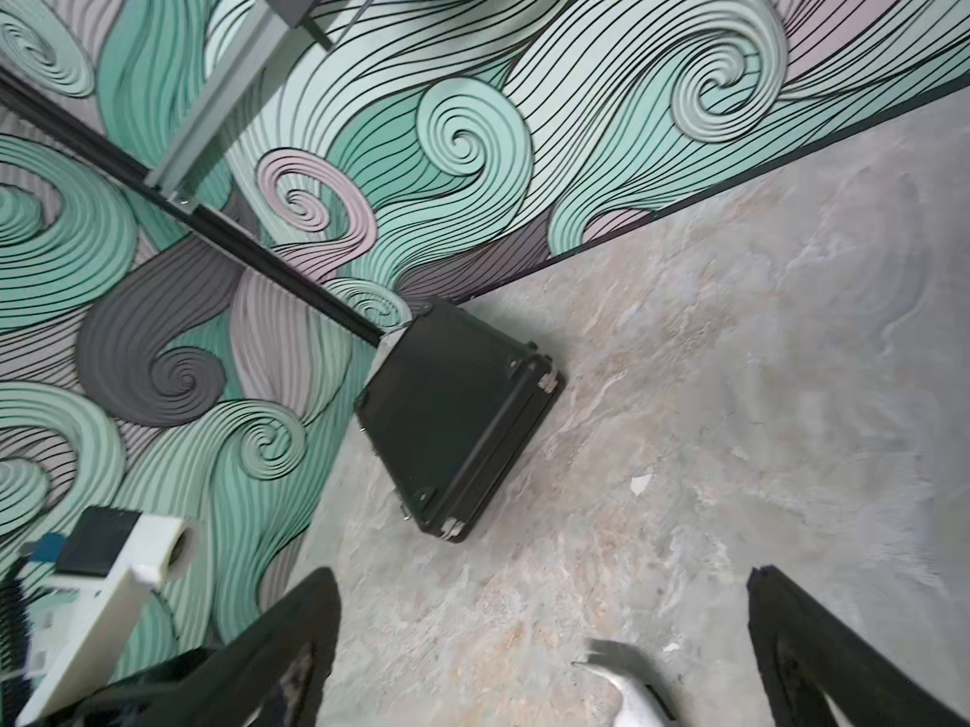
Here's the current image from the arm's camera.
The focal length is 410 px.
How far off is the black case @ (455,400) from whoever took this picture?
[a] 92.5 centimeters [b] 47.9 centimeters [c] 24.7 centimeters [d] 12.8 centimeters
=> [b]
Sideways move to line up with the black case, please.
[a] 9.8 centimeters right [b] 9.8 centimeters left
=> [b]
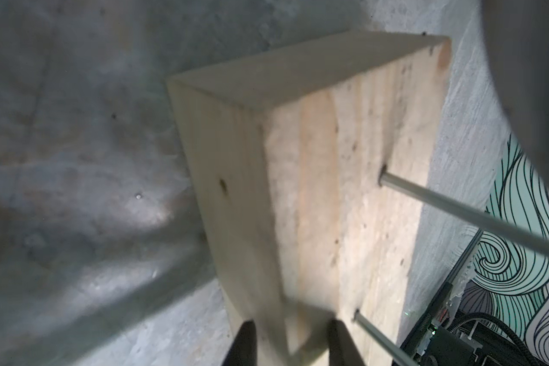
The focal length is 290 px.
How far off is the wooden block from whoever took this picture?
[a] 11.5 centimeters [b] 20.6 centimeters [c] 37.0 centimeters [d] 6.4 centimeters
=> [d]
Sideways move to line up with the wooden block, please. Answer in cm.
=> 1.2 centimeters right
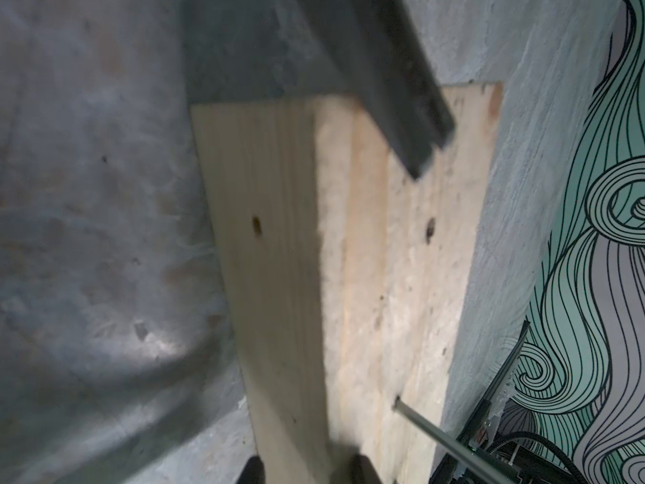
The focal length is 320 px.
How far off is the wooden block @ (346,245) from whoever took this picture?
[a] 6.0 centimeters [b] 3.4 centimeters
=> [a]
Sideways move to line up with the wooden block @ (346,245), please. Answer in cm.
=> 0.7 centimeters right
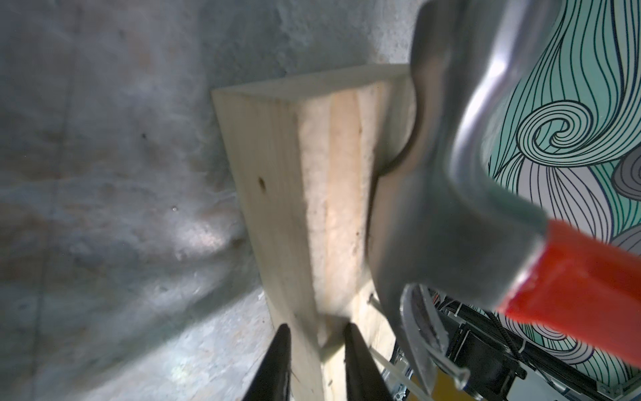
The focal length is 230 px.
How far off is the wooden block @ (310,130) from whoever took this picture?
[a] 4.8 centimeters [b] 3.3 centimeters [c] 6.9 centimeters
=> [a]
